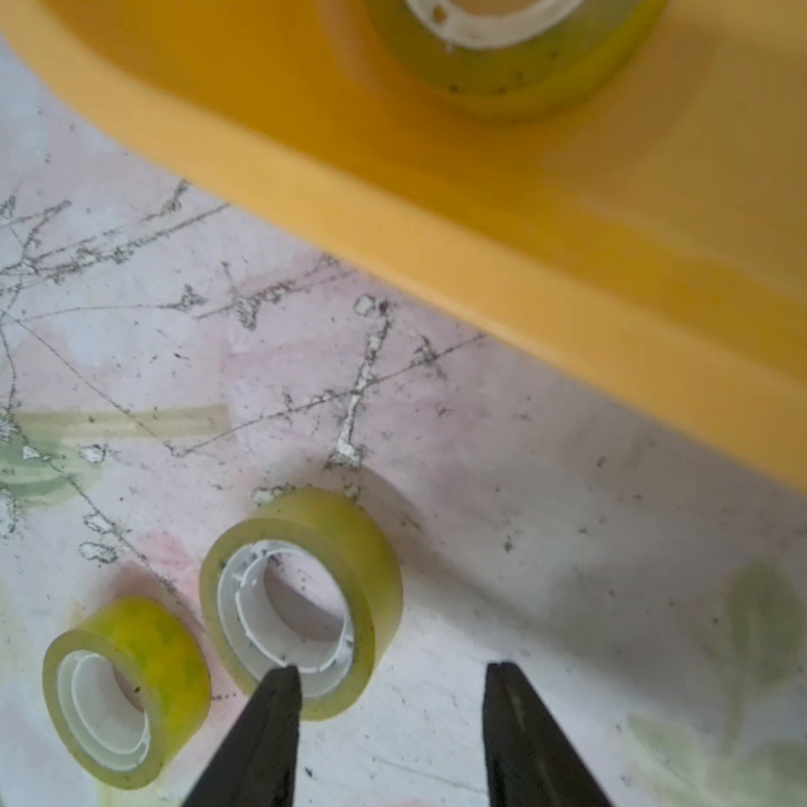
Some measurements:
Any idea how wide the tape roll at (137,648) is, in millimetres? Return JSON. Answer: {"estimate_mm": 49}
